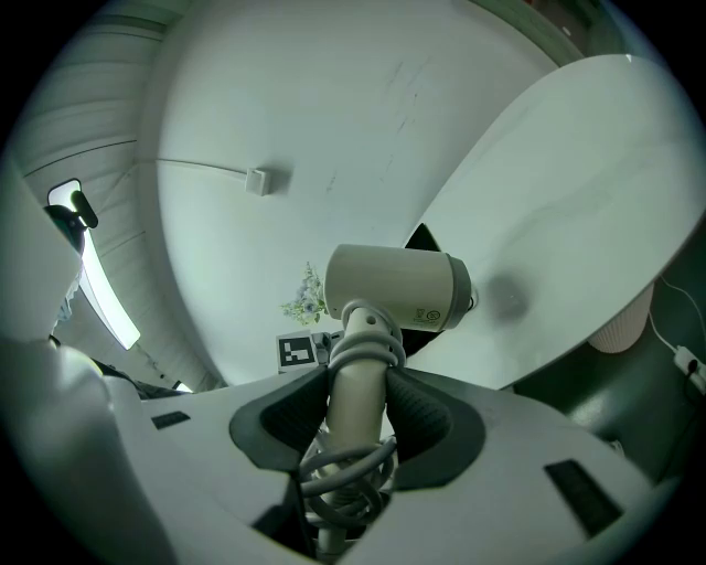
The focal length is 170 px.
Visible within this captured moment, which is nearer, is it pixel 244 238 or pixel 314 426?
pixel 314 426

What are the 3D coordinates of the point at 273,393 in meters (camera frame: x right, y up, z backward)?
(-0.036, -0.049, -0.062)

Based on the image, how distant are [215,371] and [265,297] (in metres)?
2.420

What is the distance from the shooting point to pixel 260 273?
2.594 ft

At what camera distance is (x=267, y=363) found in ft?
4.343

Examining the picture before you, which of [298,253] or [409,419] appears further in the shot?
[298,253]

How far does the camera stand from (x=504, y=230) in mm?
172

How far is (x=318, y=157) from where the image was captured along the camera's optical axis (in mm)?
494

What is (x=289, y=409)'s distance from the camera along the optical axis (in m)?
0.061

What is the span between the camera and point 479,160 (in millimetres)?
267

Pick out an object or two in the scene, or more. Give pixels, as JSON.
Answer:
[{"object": "cord", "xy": [349, 465]}]

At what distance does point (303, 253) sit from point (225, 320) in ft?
3.195

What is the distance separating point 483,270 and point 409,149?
18.90 inches

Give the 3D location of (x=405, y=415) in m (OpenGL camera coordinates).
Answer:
(0.027, -0.071, -0.073)

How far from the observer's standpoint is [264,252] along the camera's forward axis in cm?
72.5

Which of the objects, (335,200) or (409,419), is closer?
(409,419)

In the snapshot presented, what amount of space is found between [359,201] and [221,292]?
1039 mm

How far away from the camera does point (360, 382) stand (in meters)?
0.089
